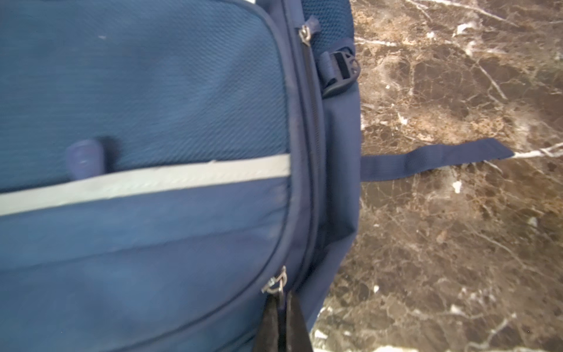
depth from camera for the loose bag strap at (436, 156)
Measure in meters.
About 0.186 m
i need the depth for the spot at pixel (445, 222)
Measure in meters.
About 0.180 m
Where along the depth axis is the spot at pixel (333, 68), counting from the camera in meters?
About 0.129 m
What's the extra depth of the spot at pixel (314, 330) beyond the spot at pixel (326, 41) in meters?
About 0.024 m
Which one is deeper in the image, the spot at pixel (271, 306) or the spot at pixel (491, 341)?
The spot at pixel (491, 341)
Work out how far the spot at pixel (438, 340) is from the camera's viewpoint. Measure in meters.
About 0.159 m
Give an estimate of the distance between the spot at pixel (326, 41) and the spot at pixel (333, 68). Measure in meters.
About 0.027 m
